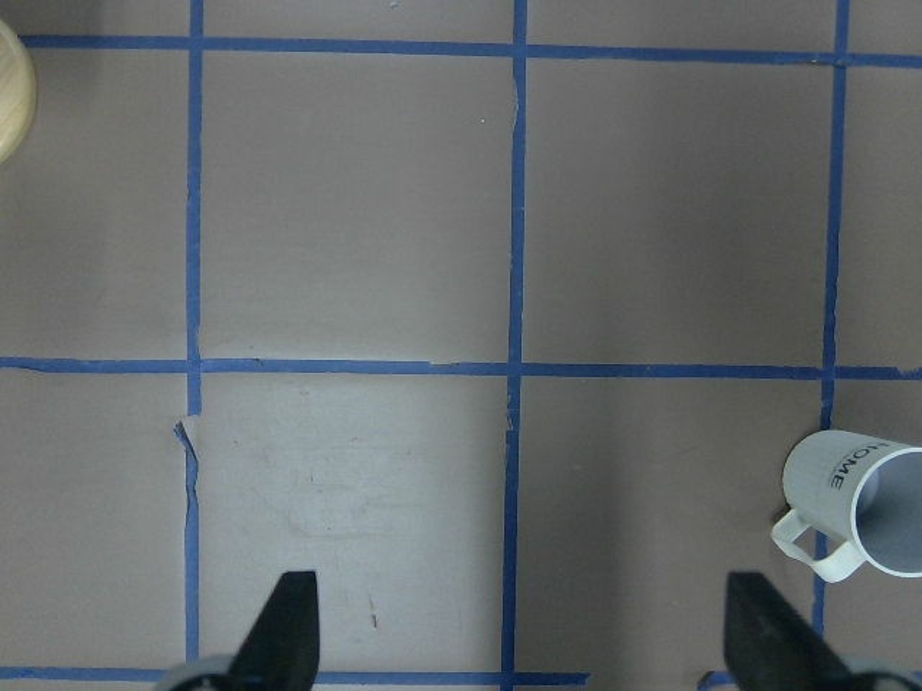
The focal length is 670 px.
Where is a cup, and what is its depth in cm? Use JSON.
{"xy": [853, 485], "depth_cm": 42.1}
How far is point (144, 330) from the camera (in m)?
0.500
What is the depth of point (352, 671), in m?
0.512
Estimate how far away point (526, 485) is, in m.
0.510
